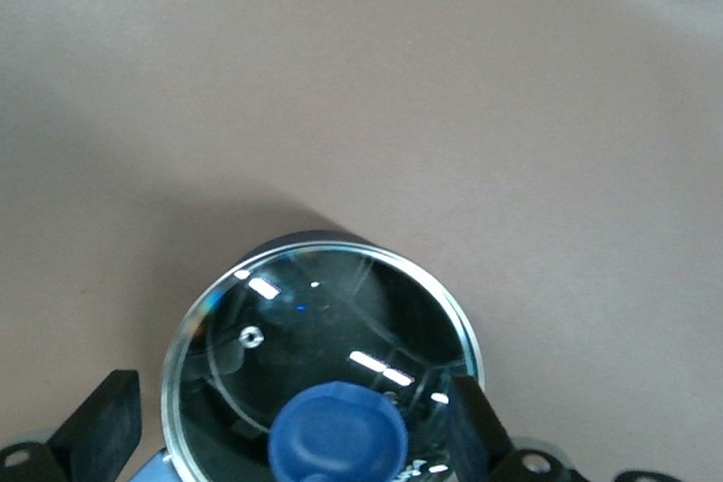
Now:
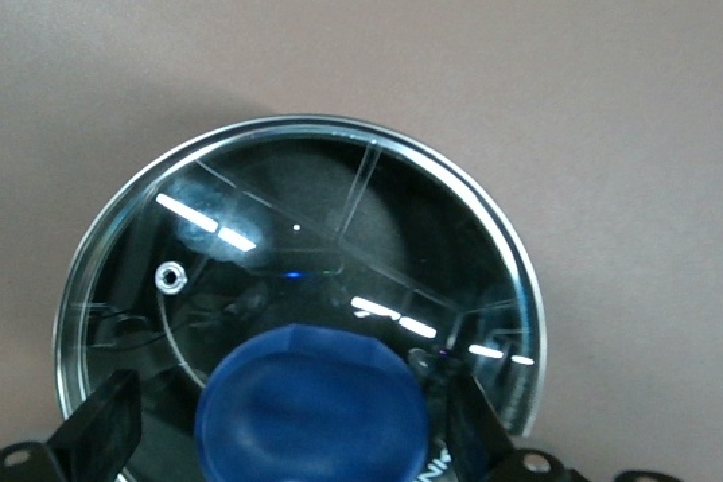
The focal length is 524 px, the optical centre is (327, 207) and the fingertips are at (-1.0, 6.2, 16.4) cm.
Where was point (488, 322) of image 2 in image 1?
[447, 376]
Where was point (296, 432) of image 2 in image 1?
[328, 444]
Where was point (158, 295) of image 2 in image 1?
[240, 347]
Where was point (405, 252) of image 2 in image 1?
[392, 317]
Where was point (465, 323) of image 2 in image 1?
[431, 376]
